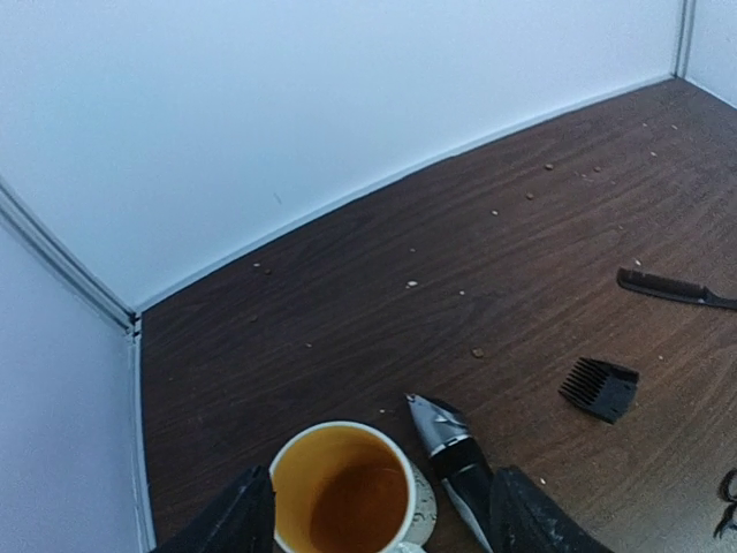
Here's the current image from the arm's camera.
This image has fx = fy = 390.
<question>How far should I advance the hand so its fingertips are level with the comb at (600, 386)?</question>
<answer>16.9 cm</answer>
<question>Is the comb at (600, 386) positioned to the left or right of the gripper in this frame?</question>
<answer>right</answer>
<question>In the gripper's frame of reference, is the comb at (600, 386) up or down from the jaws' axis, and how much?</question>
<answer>down by 11.0 cm</answer>
